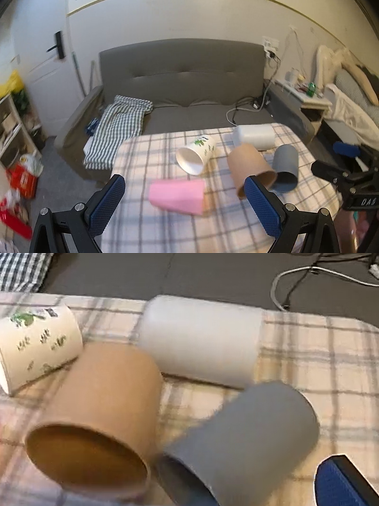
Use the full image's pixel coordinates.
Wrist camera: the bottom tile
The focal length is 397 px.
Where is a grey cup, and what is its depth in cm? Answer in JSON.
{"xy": [240, 449], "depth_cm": 22.7}
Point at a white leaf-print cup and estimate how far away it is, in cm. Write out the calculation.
Pixel: (33, 346)
Edges: (20, 310), (47, 374)
Apparent size = √((47 - 20)² + (374 - 310)²) = 69 px
True size ≈ 6.2 cm
Distance = focal length · true size / apparent size = 397 · 6.2 / 69 = 35.7 cm
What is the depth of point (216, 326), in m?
0.31
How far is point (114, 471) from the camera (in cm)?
28.8
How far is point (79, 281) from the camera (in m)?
0.84
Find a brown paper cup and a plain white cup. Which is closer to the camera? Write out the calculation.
Brown paper cup: at (102, 423), depth ≈ 22.8 cm
Plain white cup: at (201, 339), depth ≈ 31.4 cm
Compare the depths: 22.8 < 31.4
Closer: brown paper cup
